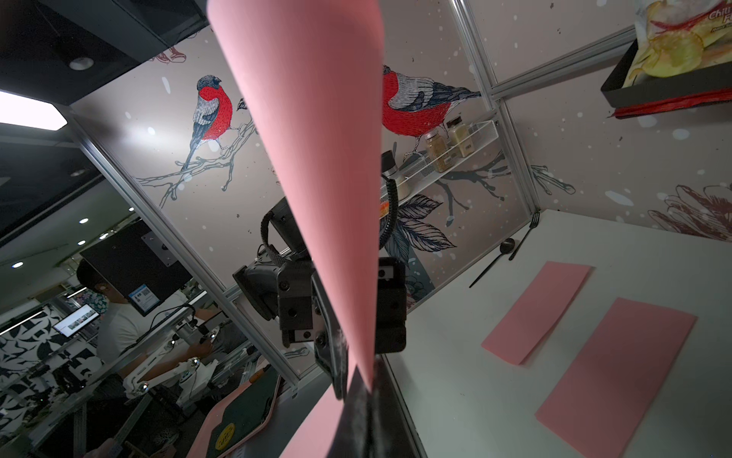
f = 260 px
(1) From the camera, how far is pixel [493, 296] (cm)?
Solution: 71.2
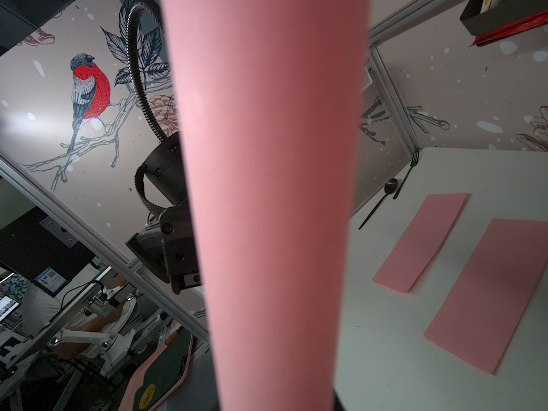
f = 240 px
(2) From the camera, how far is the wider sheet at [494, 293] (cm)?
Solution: 44.1
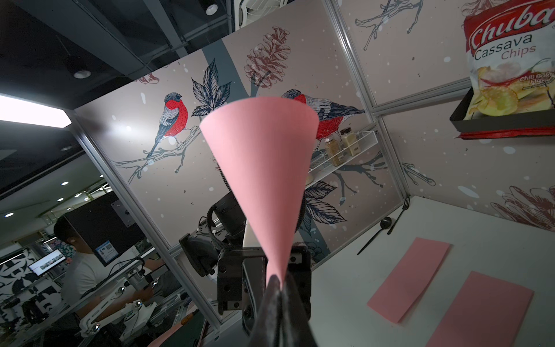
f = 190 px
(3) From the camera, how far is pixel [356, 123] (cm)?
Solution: 89.9
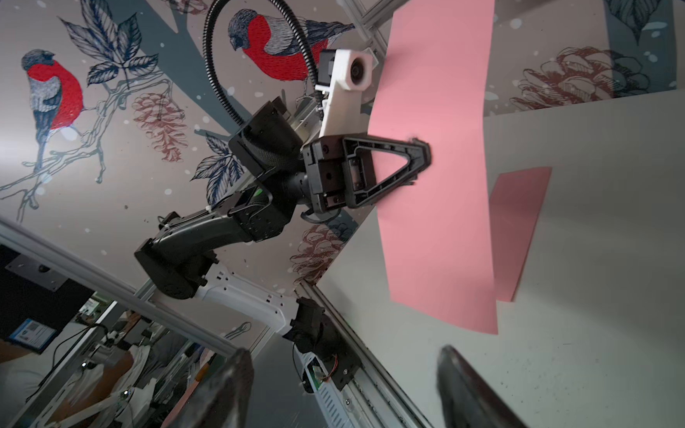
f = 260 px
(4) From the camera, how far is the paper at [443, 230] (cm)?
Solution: 21.2
